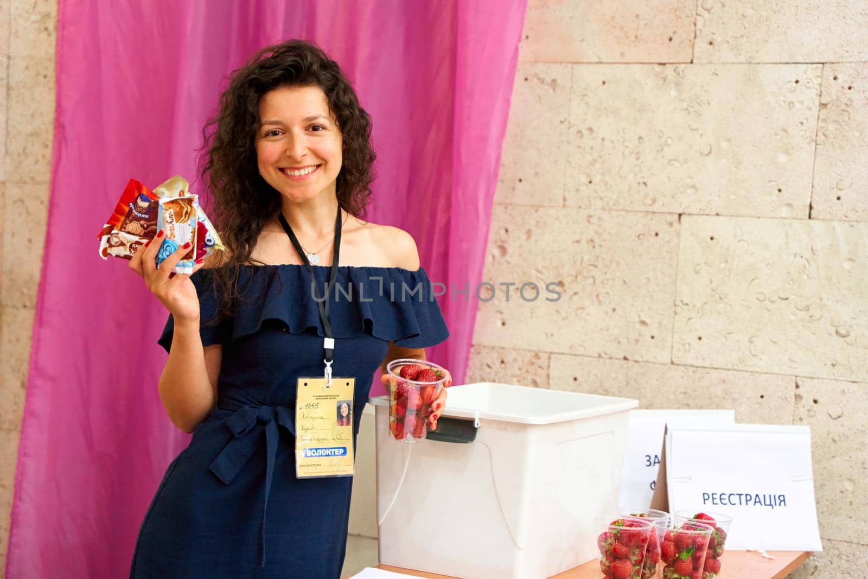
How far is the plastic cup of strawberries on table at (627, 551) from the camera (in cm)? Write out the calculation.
Edges: (627, 515), (627, 578)
Actual size: about 10.1 cm
Apparent size = 578 - 515 = 63 px
Focal length: about 830 px
Depth = focal length * actual size / apparent size = 830 * 10.1 / 63 = 133.1 cm
